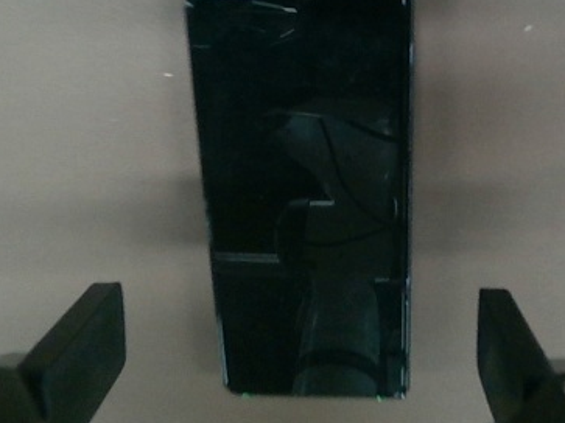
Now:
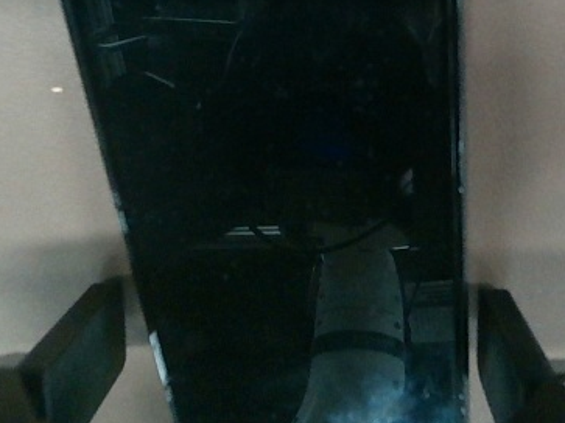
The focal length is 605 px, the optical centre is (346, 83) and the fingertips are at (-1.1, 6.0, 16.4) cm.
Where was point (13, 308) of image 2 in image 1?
[106, 231]
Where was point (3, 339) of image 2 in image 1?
[85, 263]
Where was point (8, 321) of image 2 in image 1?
[100, 242]
